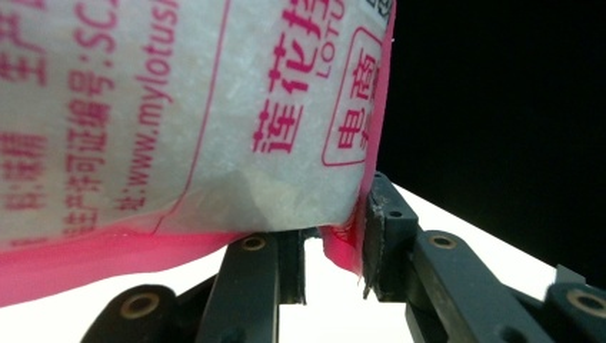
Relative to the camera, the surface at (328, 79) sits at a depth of 61 millimetres.
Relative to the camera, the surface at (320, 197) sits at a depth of 75 millimetres.
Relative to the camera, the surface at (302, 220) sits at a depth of 76 millimetres.
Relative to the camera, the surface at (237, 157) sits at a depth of 60 millimetres.
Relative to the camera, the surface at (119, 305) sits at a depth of 57 millimetres.
